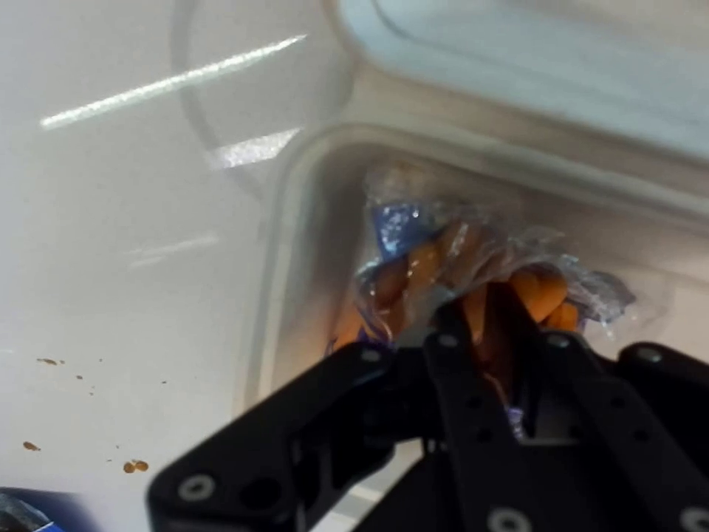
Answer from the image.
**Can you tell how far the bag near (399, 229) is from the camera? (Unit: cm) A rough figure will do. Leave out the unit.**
17

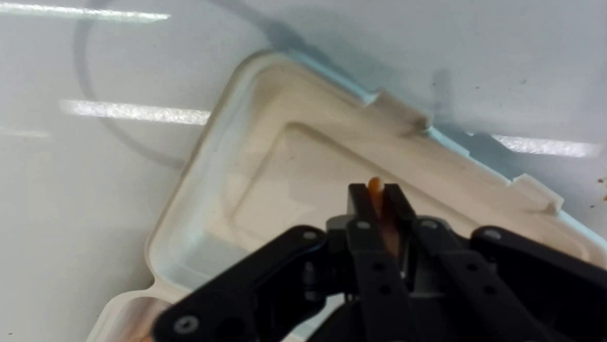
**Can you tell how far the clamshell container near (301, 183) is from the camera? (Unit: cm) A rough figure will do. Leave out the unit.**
22

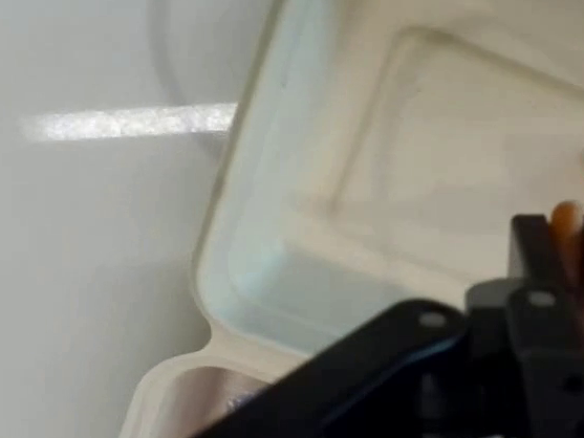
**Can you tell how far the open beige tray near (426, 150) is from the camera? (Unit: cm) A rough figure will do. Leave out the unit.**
25

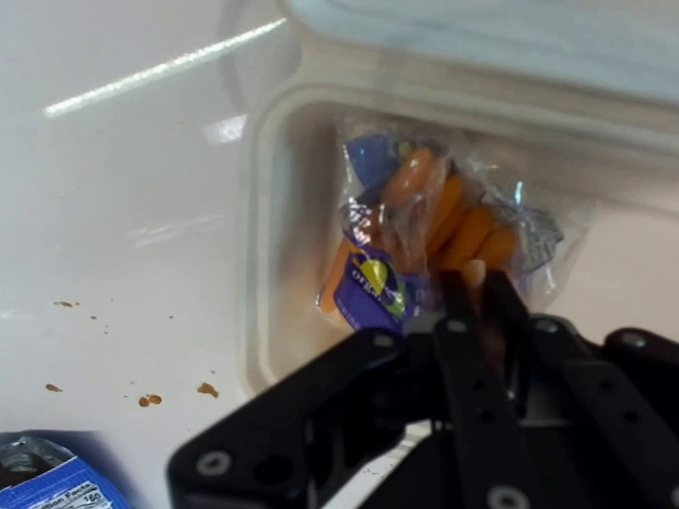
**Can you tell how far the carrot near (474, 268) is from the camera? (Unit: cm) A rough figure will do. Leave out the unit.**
17

